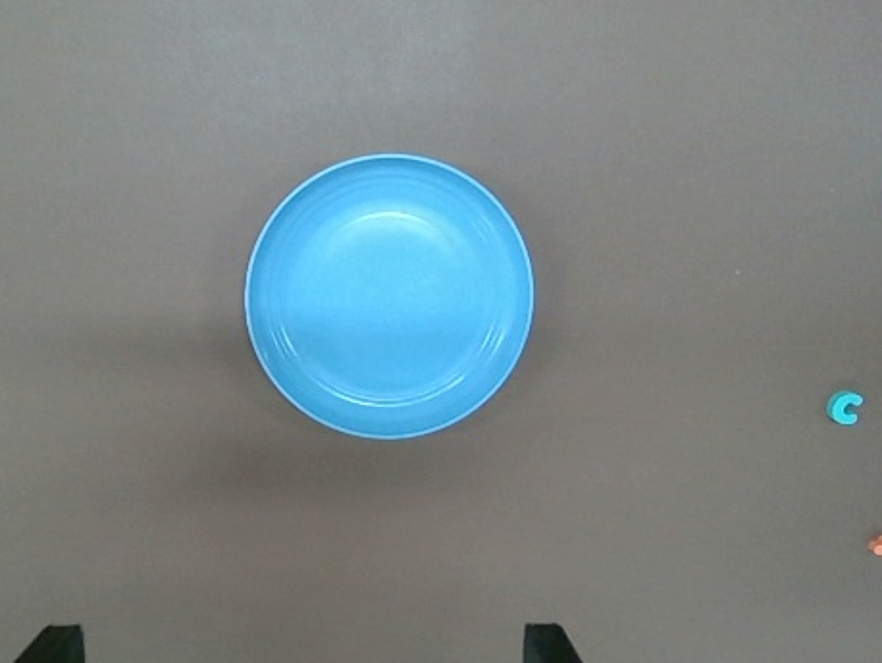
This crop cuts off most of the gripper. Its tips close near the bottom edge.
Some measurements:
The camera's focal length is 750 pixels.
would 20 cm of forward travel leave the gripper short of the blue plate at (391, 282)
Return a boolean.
true
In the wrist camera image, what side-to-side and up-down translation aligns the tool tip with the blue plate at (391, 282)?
right 4 cm; up 8 cm
